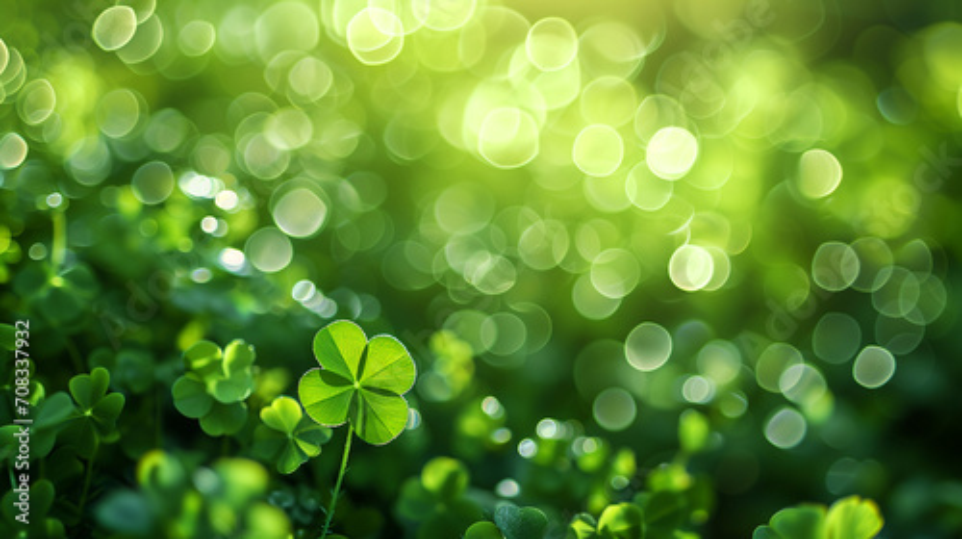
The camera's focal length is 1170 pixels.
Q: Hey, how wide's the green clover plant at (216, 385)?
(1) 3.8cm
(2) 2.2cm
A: 2
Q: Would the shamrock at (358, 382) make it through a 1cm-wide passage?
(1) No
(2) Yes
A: 1
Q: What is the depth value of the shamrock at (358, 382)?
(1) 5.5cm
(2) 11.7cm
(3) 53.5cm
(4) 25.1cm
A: 4
